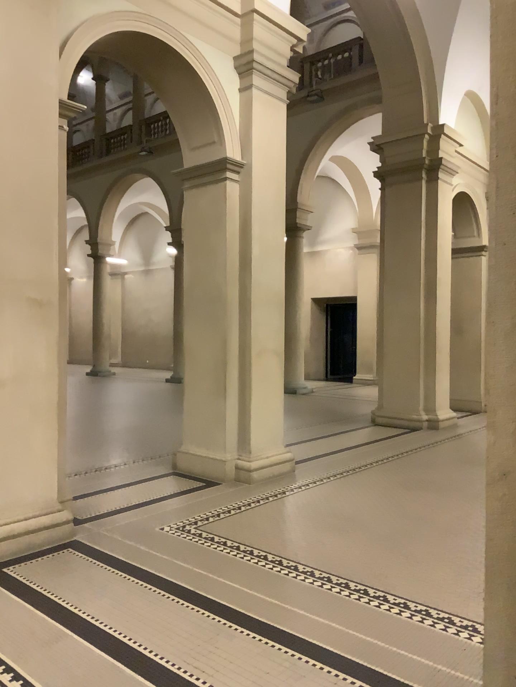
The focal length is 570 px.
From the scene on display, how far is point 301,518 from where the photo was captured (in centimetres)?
450

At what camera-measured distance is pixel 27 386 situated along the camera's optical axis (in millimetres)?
3920

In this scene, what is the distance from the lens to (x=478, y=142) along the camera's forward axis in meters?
1.65

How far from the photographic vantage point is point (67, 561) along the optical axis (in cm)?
365

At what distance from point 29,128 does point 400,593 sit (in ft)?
12.4

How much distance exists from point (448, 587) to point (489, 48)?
2.85 meters

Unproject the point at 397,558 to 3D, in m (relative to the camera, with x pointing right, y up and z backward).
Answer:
(0.92, -1.45, -3.73)

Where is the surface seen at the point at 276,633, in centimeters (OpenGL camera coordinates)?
(10, -146, -281)

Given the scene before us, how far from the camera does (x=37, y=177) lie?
156 inches

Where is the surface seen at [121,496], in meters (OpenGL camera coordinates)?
(-1.17, -1.39, -4.95)

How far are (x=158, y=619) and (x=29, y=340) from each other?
2029 mm

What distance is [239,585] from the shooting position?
3.34m

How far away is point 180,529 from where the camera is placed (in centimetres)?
426

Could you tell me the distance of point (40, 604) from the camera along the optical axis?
10.2 feet

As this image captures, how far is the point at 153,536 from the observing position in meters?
4.09

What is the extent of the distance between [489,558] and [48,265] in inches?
132
